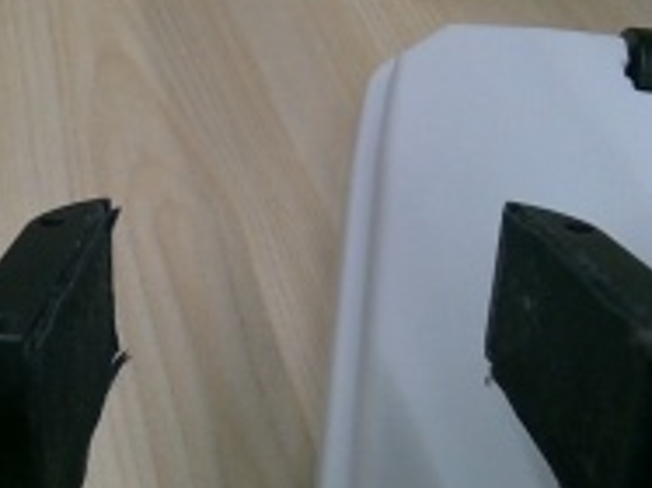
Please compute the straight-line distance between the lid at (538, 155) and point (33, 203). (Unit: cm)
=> Approx. 11.7 cm
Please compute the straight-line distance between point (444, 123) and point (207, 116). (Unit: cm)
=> Approx. 6.3 cm
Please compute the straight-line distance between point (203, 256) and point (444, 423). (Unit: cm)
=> Approx. 7.2 cm
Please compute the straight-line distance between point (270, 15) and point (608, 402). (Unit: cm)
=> Approx. 16.2 cm
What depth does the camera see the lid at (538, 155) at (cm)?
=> Approx. 16.5 cm
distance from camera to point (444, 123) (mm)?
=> Approx. 167 mm
